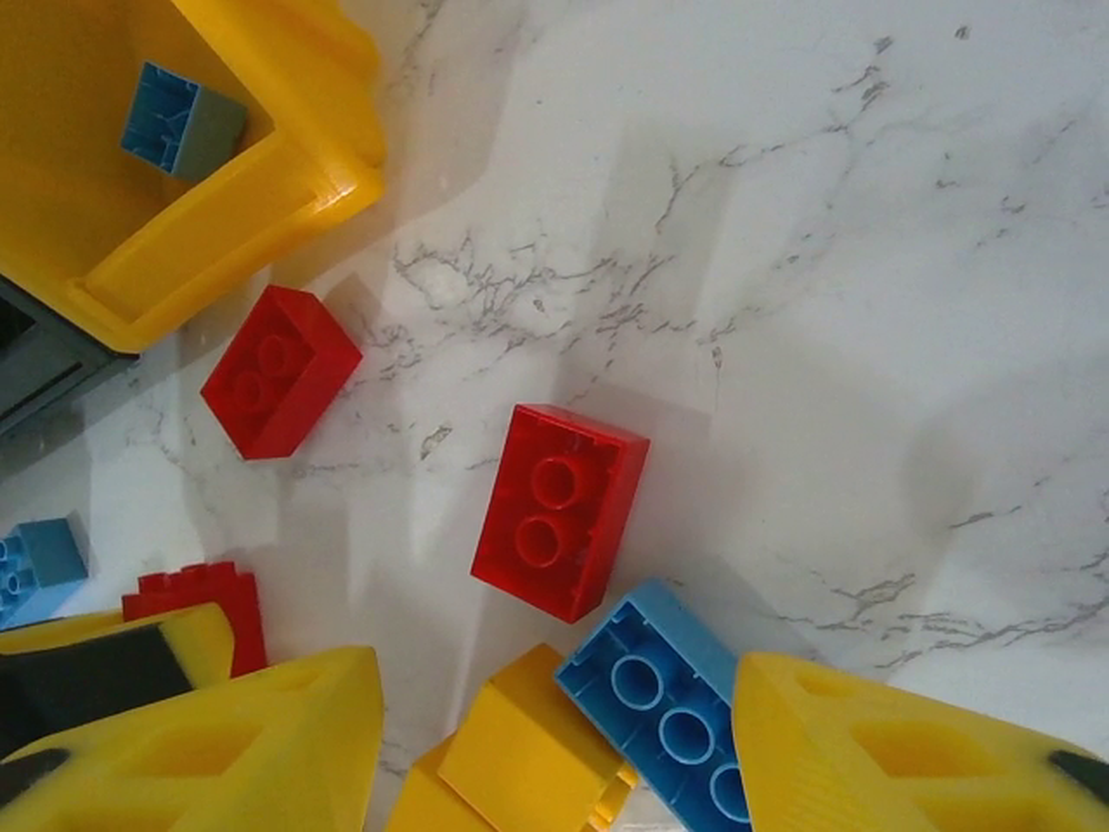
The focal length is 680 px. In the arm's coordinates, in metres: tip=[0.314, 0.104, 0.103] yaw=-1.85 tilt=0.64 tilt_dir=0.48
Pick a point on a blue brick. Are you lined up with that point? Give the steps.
Blue brick: at (44, 571)
Spot straight below the gripper: (723, 568)
Error right in the picture ~ -0.283 m
Error up in the picture ~ -0.024 m
Picture right, in the arm's axes = (cos(yaw), sin(yaw)) = (cos(-1.85), sin(-1.85)) = (-0.276, -0.961)
Picture up, in the arm's axes = (-sin(yaw), cos(yaw)) = (0.961, -0.276)
Move = error right * picture right + error up * picture up = -0.283 * (-0.276, -0.961) + (-0.024) * (0.961, -0.276) = (0.055, 0.279) m
Goal = tip + move = (0.314, 0.104) + (0.055, 0.279) = (0.369, 0.383) m
Length of the move = sqrt(0.055**2 + 0.279**2) = 0.284 m
Lined up (within 0.02 m)? 0.284 >= 0.02, so no
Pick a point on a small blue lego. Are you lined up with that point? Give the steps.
Small blue lego: at (186, 125)
Spot straight below the gripper: (723, 568)
Error right in the picture ~ -0.167 m
Error up in the picture ~ 0.136 m
Picture right, in the arm's axes = (cos(yaw), sin(yaw)) = (cos(-1.85), sin(-1.85)) = (-0.276, -0.961)
Picture up, in the arm's axes = (-sin(yaw), cos(yaw)) = (0.961, -0.276)
Move = error right * picture right + error up * picture up = -0.167 * (-0.276, -0.961) + 0.136 * (0.961, -0.276) = (0.177, 0.123) m
Goal = tip + move = (0.314, 0.104) + (0.177, 0.123) = (0.491, 0.227) m
Length of the move = sqrt(0.177**2 + 0.123**2) = 0.216 m
Lined up (within 0.02 m)? 0.216 >= 0.02, so no
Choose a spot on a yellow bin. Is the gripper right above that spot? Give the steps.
Yellow bin: at (125, 247)
Spot straight below the gripper: (723, 568)
Error right in the picture ~ -0.169 m
Error up in the picture ~ 0.092 m
Picture right, in the arm's axes = (cos(yaw), sin(yaw)) = (cos(-1.85), sin(-1.85)) = (-0.276, -0.961)
Picture up, in the arm's axes = (-sin(yaw), cos(yaw)) = (0.961, -0.276)
Move = error right * picture right + error up * picture up = -0.169 * (-0.276, -0.961) + 0.092 * (0.961, -0.276) = (0.135, 0.137) m
Goal = tip + move = (0.314, 0.104) + (0.135, 0.137) = (0.449, 0.241) m
Length of the move = sqrt(0.135**2 + 0.137**2) = 0.192 m
Lined up (within 0.02 m)? 0.192 >= 0.02, so no
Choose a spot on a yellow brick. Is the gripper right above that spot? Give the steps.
Yellow brick: at (525, 761)
Spot straight below the gripper: (723, 568)
Error right in the picture ~ -0.041 m
Error up in the picture ~ -0.046 m
Picture right, in the arm's axes = (cos(yaw), sin(yaw)) = (cos(-1.85), sin(-1.85)) = (-0.276, -0.961)
Picture up, in the arm's axes = (-sin(yaw), cos(yaw)) = (0.961, -0.276)
Move = error right * picture right + error up * picture up = -0.041 * (-0.276, -0.961) + (-0.046) * (0.961, -0.276) = (-0.033, 0.052) m
Goal = tip + move = (0.314, 0.104) + (-0.033, 0.052) = (0.281, 0.156) m
Length of the move = sqrt((-0.033)**2 + 0.052**2) = 0.062 m
Lined up (within 0.02 m)? 0.062 >= 0.02, so no
